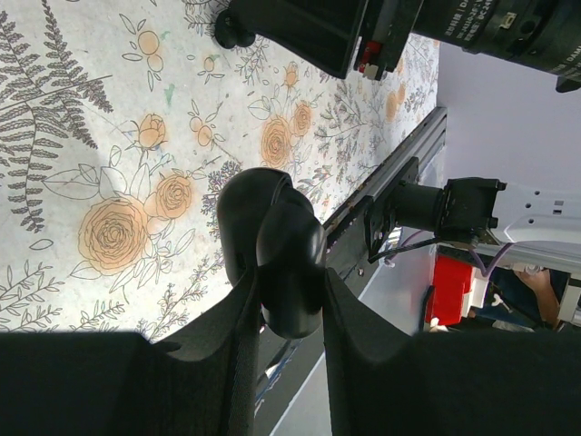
Prompt: Can you tell how far pixel (178, 292) is from the camera?
a: 0.25 meters
b: 0.57 meters
c: 0.37 meters
Response: a: 0.25 meters

Prompt: Is pixel (84, 244) located more distant from the camera compared to pixel (546, 247)?
a: No
b: Yes
Response: a: No

Prompt: What depth would a depth sensor at the camera report for pixel (101, 324)?
a: 0.29 meters
b: 0.41 meters
c: 0.21 meters
d: 0.15 meters
Response: c: 0.21 meters

Prompt: quick q: pixel (349, 328) farther from cam than pixel (48, 123)?
a: Yes
b: No
Response: b: No

Prompt: Estimate the camera's range to pixel (400, 121).
a: 1.17 meters
b: 0.55 meters
Response: b: 0.55 meters

Prompt: Kindly provide the distance between pixel (84, 244) and pixel (48, 123).
a: 0.04 meters
b: 0.06 meters
c: 0.08 meters
Response: b: 0.06 meters

